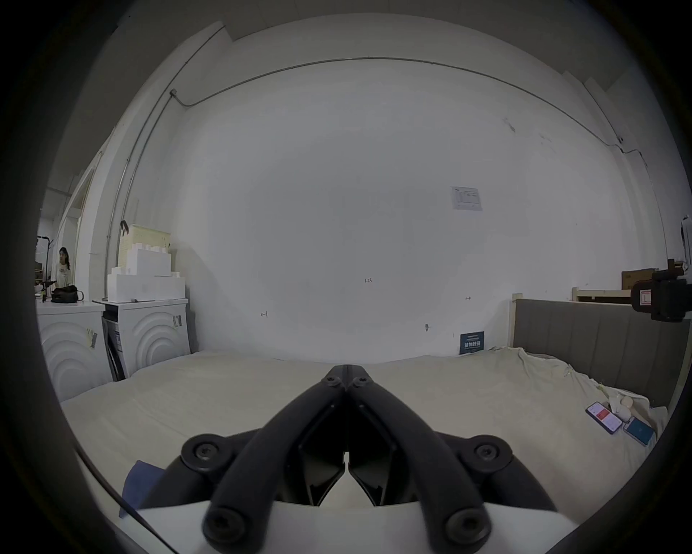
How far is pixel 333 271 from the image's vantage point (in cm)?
117.1

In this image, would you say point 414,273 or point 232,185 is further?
point 232,185

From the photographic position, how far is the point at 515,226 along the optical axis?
106.7 cm

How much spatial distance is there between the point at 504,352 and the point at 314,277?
120.5 centimetres

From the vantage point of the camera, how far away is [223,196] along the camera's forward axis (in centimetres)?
127.5

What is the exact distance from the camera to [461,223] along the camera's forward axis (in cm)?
111.3

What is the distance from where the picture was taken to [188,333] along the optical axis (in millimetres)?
1236

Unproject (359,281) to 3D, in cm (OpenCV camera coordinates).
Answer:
(7.1, 2.2, 115.5)

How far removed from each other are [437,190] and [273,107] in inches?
60.05

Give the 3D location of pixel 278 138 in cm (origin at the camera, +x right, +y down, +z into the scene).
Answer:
(-51.6, -104.9, 125.3)

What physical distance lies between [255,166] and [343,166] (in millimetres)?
655

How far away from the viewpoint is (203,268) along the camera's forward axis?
126.5 centimetres

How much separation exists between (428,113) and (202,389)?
2.161 m

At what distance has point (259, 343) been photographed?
119.0cm

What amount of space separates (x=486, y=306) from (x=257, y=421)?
4.317 ft

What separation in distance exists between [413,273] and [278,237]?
2.766ft

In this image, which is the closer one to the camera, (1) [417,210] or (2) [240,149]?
(1) [417,210]

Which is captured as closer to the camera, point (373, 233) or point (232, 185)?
point (373, 233)

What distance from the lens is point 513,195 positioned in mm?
1068

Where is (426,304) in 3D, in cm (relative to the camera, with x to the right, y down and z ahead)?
(46.1, 15.8, 111.5)

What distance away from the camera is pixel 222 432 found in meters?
0.402
